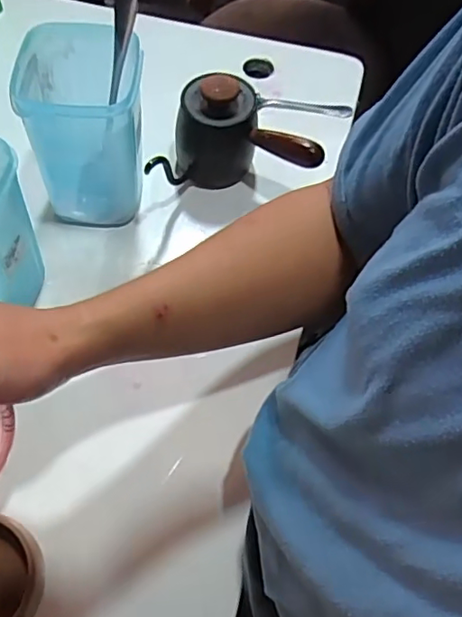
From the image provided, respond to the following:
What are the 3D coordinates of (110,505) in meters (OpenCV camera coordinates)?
(-0.093, 0.151, 0.420)

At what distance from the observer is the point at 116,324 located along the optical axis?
1.061ft

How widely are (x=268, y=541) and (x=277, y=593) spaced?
0.028m

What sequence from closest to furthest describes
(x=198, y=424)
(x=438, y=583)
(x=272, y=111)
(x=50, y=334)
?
(x=438, y=583) < (x=50, y=334) < (x=198, y=424) < (x=272, y=111)

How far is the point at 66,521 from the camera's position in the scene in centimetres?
40.8

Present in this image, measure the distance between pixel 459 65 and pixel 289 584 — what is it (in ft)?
0.895

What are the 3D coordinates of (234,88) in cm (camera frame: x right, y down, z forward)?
(0.1, -19.7, 51.2)

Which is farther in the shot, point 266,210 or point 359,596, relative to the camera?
point 266,210

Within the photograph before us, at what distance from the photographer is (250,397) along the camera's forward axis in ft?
1.543

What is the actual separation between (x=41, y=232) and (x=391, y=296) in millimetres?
369

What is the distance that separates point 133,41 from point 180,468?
1.123 feet

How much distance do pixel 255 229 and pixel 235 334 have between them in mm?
72

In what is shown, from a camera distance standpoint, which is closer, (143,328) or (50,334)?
(50,334)

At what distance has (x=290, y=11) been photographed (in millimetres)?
1024

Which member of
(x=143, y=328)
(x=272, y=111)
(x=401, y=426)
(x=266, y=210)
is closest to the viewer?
(x=401, y=426)

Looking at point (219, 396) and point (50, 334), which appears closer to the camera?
point (50, 334)

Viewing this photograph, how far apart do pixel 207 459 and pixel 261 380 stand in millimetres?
80

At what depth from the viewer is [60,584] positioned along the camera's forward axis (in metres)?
0.388

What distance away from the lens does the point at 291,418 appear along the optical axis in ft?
1.115

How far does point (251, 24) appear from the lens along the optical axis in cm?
101.5

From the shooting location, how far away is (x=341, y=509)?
27.7 centimetres

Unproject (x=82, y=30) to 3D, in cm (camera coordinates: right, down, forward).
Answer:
(-12.2, -22.6, 45.1)

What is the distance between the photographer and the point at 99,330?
1.037 ft
